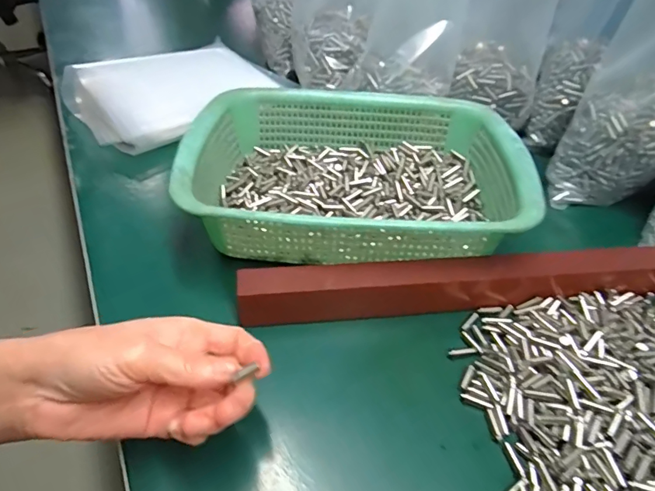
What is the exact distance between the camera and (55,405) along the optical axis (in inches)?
8.81

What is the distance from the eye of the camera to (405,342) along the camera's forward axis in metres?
0.345

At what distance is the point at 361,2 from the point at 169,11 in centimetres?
93.7

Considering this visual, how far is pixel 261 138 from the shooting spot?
1.665 feet

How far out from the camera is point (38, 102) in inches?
86.62

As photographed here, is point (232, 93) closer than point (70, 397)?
No

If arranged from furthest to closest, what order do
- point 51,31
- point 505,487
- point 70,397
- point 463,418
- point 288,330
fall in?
point 51,31 → point 288,330 → point 463,418 → point 505,487 → point 70,397

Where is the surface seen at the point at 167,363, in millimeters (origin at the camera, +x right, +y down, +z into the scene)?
(-81, 60, 231)

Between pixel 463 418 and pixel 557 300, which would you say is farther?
pixel 557 300

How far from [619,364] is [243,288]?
269mm

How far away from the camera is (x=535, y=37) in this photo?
1.638ft

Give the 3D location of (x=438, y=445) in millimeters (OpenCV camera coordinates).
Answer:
(71, 127, 290)

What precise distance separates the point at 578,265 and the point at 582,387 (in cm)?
10.1

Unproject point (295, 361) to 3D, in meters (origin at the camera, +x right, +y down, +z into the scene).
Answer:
(-0.023, 0.083, 0.327)

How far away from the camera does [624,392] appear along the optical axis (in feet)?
0.999

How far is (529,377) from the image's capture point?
0.316 m

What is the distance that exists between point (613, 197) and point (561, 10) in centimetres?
22.1

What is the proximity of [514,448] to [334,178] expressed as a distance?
0.284 metres

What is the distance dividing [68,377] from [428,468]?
0.210m

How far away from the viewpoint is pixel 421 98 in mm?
485

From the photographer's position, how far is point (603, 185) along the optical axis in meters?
0.468

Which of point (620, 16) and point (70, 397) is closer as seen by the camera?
point (70, 397)

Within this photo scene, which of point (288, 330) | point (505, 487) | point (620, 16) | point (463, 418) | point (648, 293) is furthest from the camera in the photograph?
point (620, 16)
